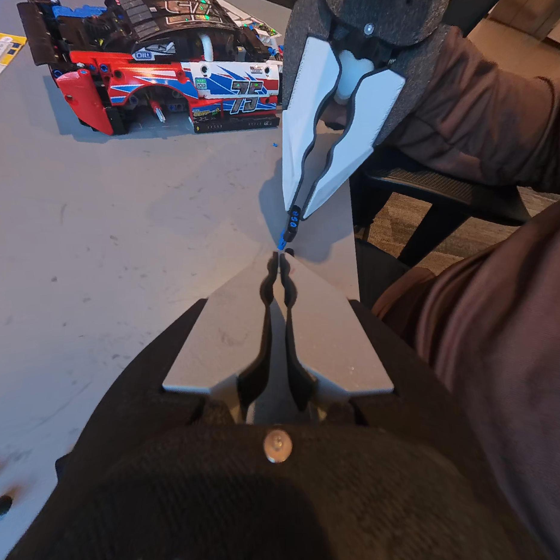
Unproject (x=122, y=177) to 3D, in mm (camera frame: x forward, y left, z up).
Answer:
(199, 130, 85)

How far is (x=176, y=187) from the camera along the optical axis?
20.8 centimetres

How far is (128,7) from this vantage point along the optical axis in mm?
205

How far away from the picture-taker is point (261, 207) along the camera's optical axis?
0.719ft

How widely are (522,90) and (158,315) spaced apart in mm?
400

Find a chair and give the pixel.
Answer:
(444, 188)

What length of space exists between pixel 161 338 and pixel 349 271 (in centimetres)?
16.5

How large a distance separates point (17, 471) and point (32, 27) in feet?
0.990

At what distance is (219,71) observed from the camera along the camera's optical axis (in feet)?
0.732

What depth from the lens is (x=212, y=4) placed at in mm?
226

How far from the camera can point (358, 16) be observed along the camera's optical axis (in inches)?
5.34

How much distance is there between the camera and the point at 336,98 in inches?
7.32

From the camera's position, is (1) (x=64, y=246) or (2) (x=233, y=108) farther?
(2) (x=233, y=108)

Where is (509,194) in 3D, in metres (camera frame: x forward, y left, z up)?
(0.319, -0.304, 0.113)

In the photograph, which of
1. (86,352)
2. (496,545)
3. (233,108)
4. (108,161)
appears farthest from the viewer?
(233,108)

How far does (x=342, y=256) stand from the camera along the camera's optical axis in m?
0.214

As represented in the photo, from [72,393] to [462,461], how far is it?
0.170 metres

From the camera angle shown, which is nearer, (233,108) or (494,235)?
(233,108)
